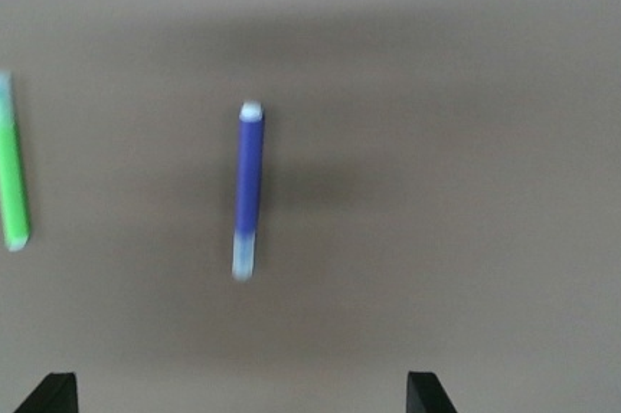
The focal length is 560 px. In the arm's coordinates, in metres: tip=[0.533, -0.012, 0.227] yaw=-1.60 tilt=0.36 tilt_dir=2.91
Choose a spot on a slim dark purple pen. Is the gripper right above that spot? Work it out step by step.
Slim dark purple pen: at (249, 190)
Going straight down, the gripper lands at: (286, 116)
Gap right in the picture: about -0.026 m
Gap up in the picture: about -0.051 m
Picture right, in the arm's axes = (cos(yaw), sin(yaw)) = (cos(-1.60), sin(-1.60)) = (-0.029, -1.000)
Picture up, in the arm's axes = (-sin(yaw), cos(yaw)) = (1.000, -0.029)
Move = gap right * picture right + gap up * picture up = -0.026 * (-0.029, -1.000) + (-0.051) * (1.000, -0.029) = (-0.050, 0.027) m
Goal = tip + move = (0.533, -0.012) + (-0.050, 0.027) = (0.483, 0.015) m
Distance to move = sqrt((-0.050)^2 + 0.027^2) = 0.057 m
Lined up (within 0.02 m)? 0.057 >= 0.02, so no
